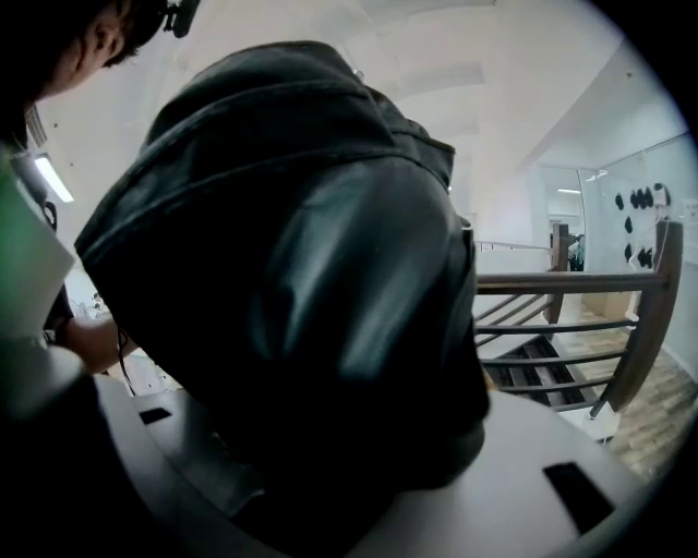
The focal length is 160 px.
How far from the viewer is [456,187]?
436.7 centimetres

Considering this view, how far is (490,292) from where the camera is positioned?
1.576ft

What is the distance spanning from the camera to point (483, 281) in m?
0.491

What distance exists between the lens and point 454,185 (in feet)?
14.354
